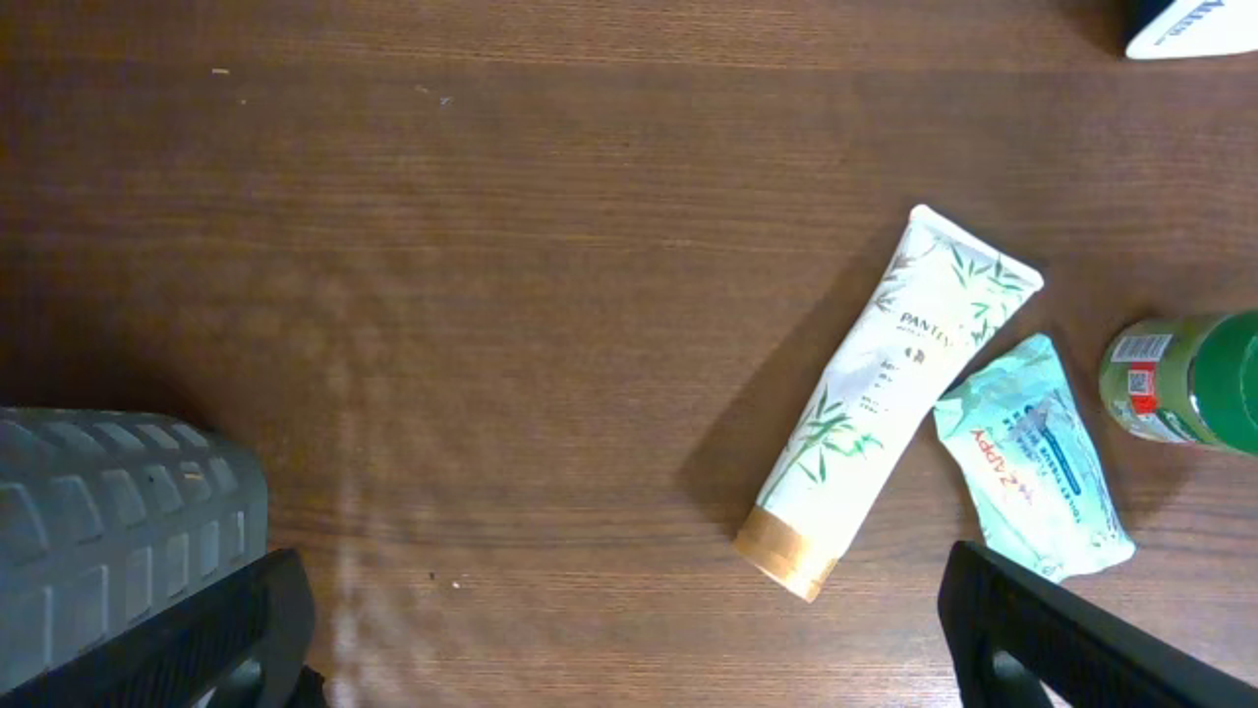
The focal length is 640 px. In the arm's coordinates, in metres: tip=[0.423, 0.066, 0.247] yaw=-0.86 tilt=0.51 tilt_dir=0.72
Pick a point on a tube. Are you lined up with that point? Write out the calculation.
Tube: pixel (954, 288)
Spot straight below the gripper: (631, 441)
Gap right in the image ≈ 0.168 m
Gap up in the image ≈ 0.082 m
Image right, in the arm's axes = (cos(yaw), sin(yaw)) = (cos(-0.86), sin(-0.86)) = (0.652, -0.758)
Image up, in the arm's axes = (-sin(yaw), cos(yaw)) = (0.758, 0.652)
Move = gap right * image right + gap up * image up = 0.168 * (0.652, -0.758) + 0.082 * (0.758, 0.652) = (0.172, -0.074) m
New position = tip + move = (0.423, 0.066) + (0.172, -0.074) = (0.595, -0.008) m
Length of the move = sqrt(0.172^2 + (-0.074)^2) = 0.187 m
Lined up (within 0.02 m)? 0.187 >= 0.02, so no
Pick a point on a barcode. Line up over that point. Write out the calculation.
Barcode: pixel (1143, 347)
Spot straight below the gripper: (631, 441)
Gap right in the image ≈ 0.262 m
Gap up in the image ≈ 0.051 m
Image right, in the arm's axes = (cos(yaw), sin(yaw)) = (cos(-0.86), sin(-0.86)) = (0.652, -0.758)
Image up, in the arm's axes = (-sin(yaw), cos(yaw)) = (0.758, 0.652)
Move = gap right * image right + gap up * image up = 0.262 * (0.652, -0.758) + 0.051 * (0.758, 0.652) = (0.209, -0.165) m
New position = tip + move = (0.423, 0.066) + (0.209, -0.165) = (0.632, -0.099) m
Length of the move = sqrt(0.209^2 + (-0.165)^2) = 0.266 m
Lined up before moving (within 0.02 m)? 0.266 >= 0.02, so no
